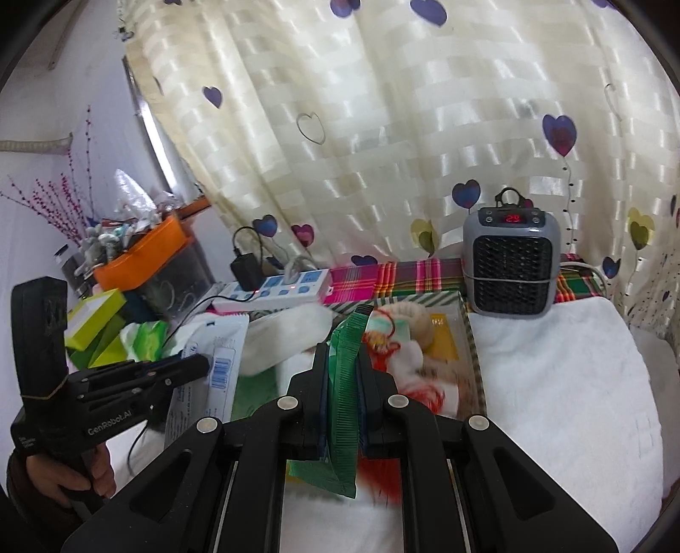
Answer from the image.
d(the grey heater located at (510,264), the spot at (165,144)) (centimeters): 77
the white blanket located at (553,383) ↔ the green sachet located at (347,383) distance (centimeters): 23
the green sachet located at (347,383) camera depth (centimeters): 10
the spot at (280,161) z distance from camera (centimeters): 41
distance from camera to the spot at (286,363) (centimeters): 24
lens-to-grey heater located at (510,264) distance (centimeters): 24
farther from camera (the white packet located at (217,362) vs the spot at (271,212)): spot at (271,212)
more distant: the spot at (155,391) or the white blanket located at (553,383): white blanket located at (553,383)
